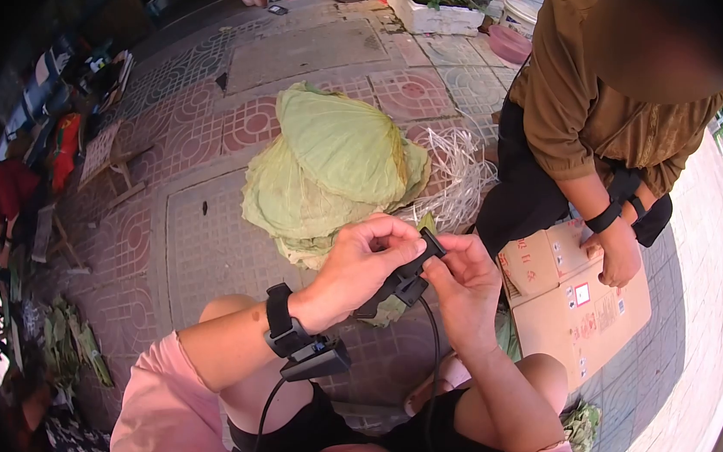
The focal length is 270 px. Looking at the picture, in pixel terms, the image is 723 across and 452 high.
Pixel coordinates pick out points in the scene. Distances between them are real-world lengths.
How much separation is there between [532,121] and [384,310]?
516 millimetres

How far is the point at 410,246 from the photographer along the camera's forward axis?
247 millimetres

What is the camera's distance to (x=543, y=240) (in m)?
0.492

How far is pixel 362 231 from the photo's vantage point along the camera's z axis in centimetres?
25.0

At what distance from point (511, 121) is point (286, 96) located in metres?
0.643

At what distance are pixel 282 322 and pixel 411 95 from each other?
100.0 cm

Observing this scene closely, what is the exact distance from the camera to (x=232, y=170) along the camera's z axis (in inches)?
35.32

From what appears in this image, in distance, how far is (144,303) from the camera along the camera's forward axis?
2.534ft

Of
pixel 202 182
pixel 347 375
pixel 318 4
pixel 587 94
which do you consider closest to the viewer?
pixel 587 94

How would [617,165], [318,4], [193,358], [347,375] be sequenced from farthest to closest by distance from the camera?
[318,4], [347,375], [617,165], [193,358]

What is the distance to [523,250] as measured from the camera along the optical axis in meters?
0.492

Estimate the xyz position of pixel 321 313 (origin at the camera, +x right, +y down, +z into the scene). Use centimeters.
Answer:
(-3.4, 7.3, 21.3)

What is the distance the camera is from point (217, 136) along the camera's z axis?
94.9 cm

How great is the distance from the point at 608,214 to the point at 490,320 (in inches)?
10.95

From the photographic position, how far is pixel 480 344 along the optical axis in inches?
8.52

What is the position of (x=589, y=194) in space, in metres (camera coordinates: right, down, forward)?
(0.338, -0.051, 0.285)

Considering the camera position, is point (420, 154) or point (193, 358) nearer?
point (193, 358)

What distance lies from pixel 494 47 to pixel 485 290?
1610mm

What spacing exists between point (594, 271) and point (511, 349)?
0.332 meters

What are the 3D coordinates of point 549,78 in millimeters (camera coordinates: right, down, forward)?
(256, -208, 255)

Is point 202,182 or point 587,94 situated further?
point 202,182

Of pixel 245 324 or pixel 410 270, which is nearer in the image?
pixel 245 324

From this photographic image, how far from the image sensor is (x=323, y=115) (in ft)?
2.339
